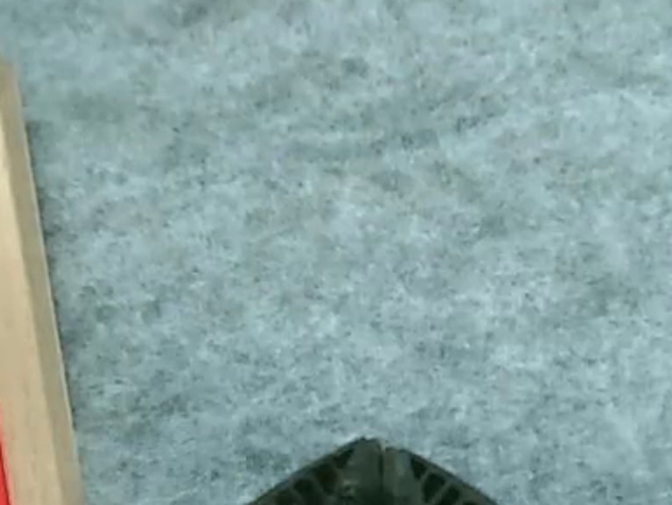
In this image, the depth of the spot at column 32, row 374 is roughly 15.0 centimetres.
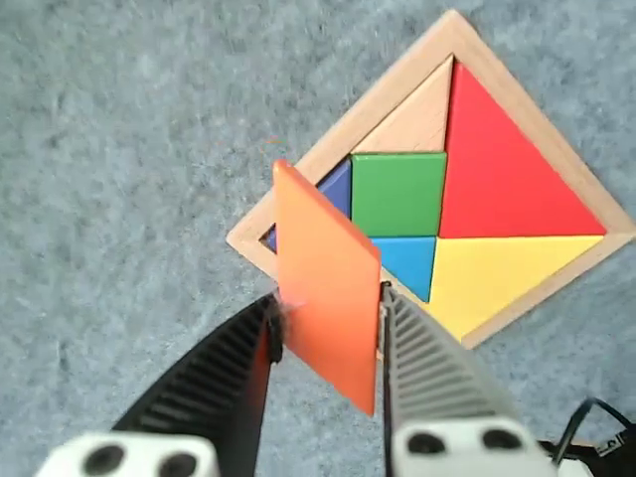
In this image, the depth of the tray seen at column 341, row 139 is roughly 16.7 centimetres.
